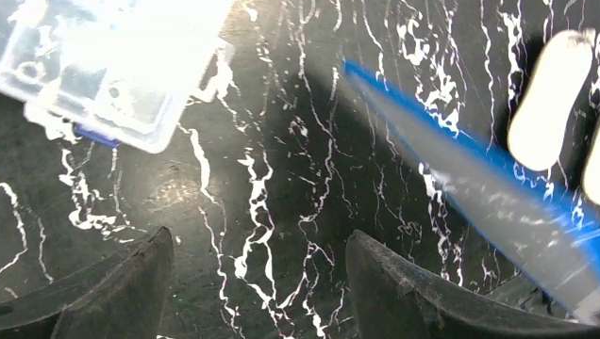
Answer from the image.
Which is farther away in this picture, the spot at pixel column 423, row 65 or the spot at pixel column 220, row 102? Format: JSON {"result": "spot at pixel column 423, row 65"}
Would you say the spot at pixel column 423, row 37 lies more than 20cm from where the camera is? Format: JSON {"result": true}
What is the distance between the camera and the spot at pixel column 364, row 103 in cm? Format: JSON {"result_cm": 37.9}
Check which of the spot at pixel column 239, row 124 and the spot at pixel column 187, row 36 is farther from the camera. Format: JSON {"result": "spot at pixel column 239, row 124"}
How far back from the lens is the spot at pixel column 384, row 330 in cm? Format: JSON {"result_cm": 10.3}
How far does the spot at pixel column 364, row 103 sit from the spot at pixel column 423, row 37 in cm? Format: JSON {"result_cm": 8.6}
